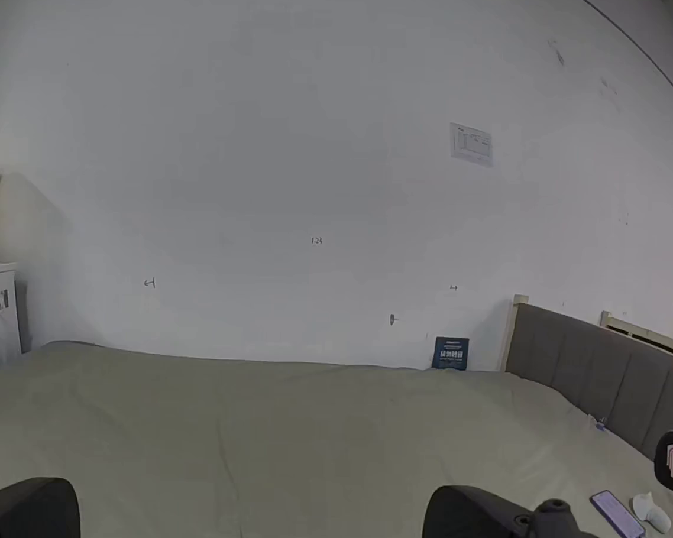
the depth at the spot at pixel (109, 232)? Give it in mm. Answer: 1116 mm
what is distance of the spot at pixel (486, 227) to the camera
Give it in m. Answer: 1.445 m
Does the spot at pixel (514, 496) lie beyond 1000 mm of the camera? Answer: no
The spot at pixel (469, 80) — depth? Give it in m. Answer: 1.413 m
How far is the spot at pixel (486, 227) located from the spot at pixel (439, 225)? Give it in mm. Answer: 245 mm
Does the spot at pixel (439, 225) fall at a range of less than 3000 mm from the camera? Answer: yes
